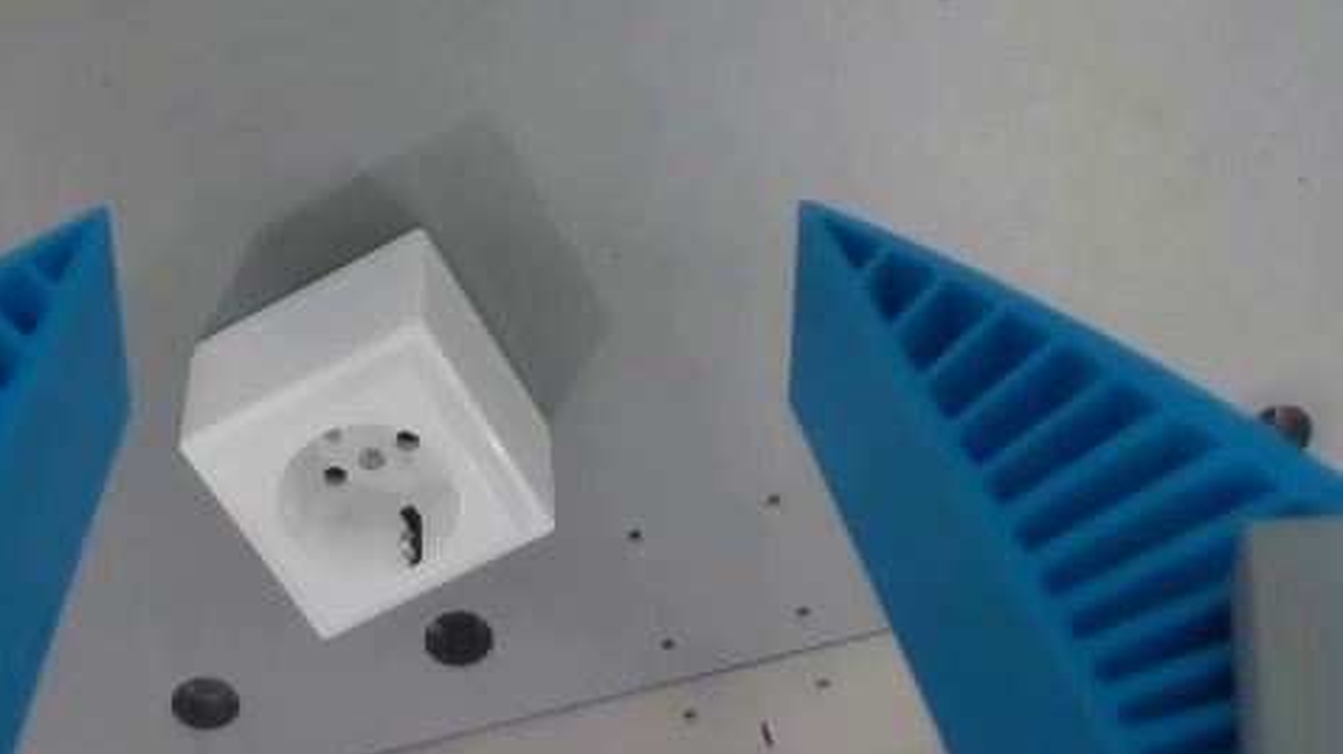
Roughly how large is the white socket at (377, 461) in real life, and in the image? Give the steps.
Actual size ≈ 7.2 cm
Edge pixels: (290, 296), (439, 580)
Apparent size = √((439 − 290)² + (580 − 296)²) = 321 px
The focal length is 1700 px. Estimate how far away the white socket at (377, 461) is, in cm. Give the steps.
Depth = focal length × actual size / apparent size = 1700 × 7.2 / 321 = 38.1 cm
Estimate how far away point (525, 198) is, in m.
0.389
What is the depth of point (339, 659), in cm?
44.6
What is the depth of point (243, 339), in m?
0.389
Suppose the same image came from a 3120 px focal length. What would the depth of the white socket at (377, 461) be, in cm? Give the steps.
Depth = focal length × actual size / apparent size = 3120 × 7.2 / 321 = 70.0 cm
